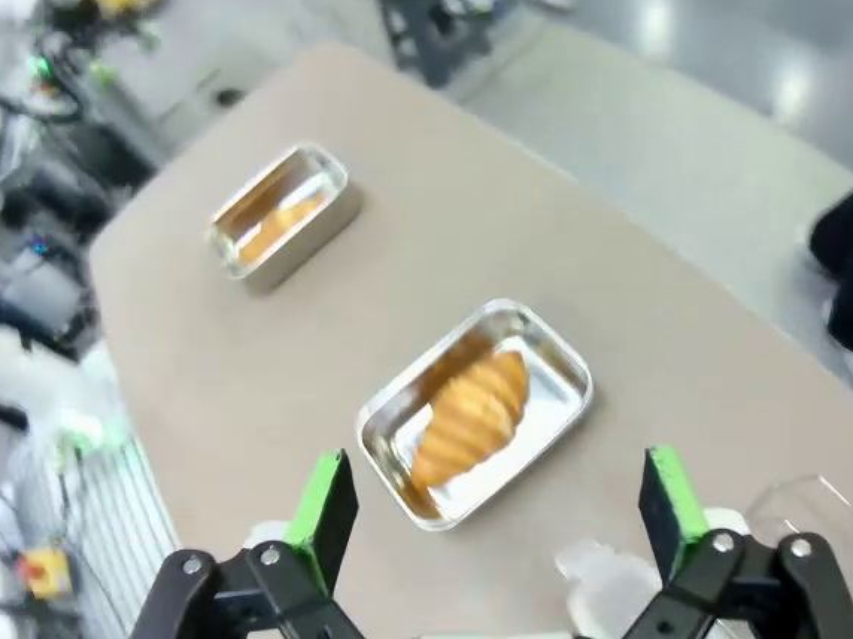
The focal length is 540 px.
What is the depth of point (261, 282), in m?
0.642
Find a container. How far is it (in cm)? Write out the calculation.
Position in the image: (391, 422)
Edge pixels: (386, 484), (561, 339)
Size in the image = √((561 − 386)² + (484 − 339)²) = 227 px
Real size ≈ 19.5 cm
Depth = focal length × real size / size in the image = 540 × 19.5 / 227 = 46.4 cm
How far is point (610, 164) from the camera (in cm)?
154.6
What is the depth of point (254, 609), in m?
0.089
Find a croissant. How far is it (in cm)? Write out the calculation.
Position in the image: (477, 408)
Edge pixels: (415, 454), (528, 379)
Size in the image = √((528 − 415)² + (454 − 379)²) = 136 px
Real size ≈ 11.6 cm
Depth = focal length × real size / size in the image = 540 × 11.6 / 136 = 46.1 cm
